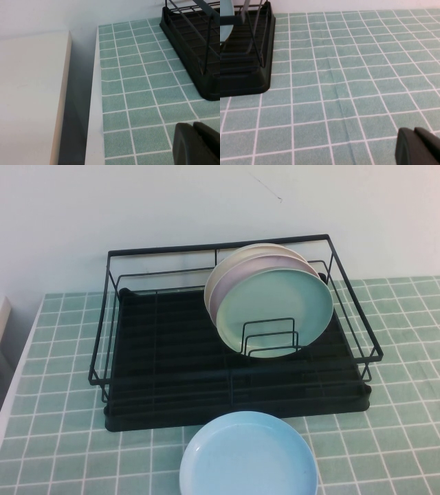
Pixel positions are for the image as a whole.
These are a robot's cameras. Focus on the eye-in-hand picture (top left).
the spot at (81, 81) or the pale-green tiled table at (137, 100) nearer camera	pale-green tiled table at (137, 100)
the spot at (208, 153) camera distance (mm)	82
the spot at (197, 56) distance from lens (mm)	388
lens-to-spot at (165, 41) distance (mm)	532
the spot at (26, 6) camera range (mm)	628
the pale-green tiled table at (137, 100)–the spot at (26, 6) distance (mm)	468
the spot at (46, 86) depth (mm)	459
